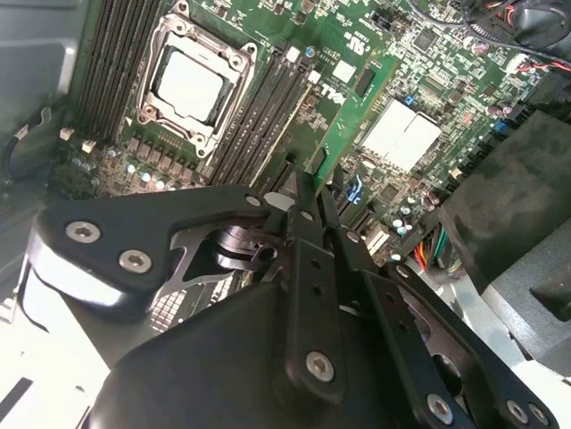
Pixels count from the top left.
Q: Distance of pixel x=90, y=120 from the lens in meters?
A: 0.299
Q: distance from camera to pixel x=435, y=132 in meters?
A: 0.264
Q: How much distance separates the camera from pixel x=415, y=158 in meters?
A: 0.272
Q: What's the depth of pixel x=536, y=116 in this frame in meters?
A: 0.230
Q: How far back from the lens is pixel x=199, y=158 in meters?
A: 0.308
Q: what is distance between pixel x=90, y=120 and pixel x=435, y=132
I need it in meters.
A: 0.282
